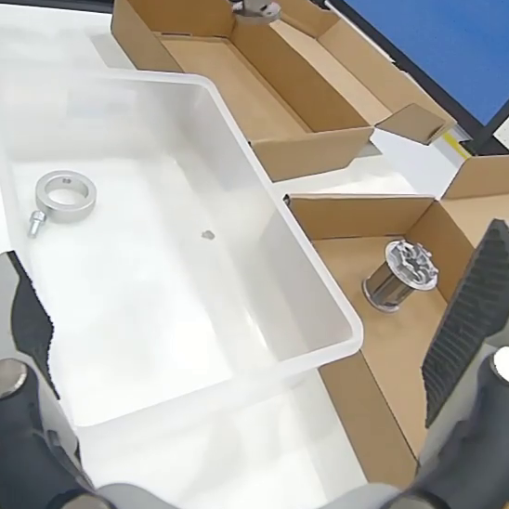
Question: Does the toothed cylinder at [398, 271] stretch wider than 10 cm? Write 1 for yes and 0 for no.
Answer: 0

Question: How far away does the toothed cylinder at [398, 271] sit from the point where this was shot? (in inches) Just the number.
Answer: 16.5

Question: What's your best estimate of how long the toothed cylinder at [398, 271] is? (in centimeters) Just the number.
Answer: 7.4

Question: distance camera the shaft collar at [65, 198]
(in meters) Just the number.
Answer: 0.389

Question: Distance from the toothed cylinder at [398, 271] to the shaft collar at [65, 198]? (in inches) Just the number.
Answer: 11.9

